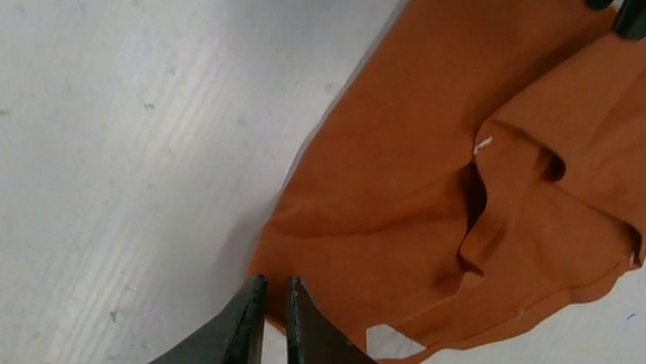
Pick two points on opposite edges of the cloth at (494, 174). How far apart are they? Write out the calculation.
True span: about 18.4 cm
Edge pixels: (389, 325), (609, 10)
Span in pixels = sqrt((609 - 389)^2 + (325 - 10)^2) = 384 px
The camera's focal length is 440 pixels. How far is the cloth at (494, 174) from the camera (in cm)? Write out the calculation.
Distance = focal length * true span / span in pixels = 440 * 18.4 / 384 = 21.1 cm
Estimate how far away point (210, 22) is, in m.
0.175
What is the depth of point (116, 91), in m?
0.170
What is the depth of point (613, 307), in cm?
23.2
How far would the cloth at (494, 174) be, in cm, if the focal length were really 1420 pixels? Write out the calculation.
Distance = focal length * true span / span in pixels = 1420 * 18.4 / 384 = 68.0 cm
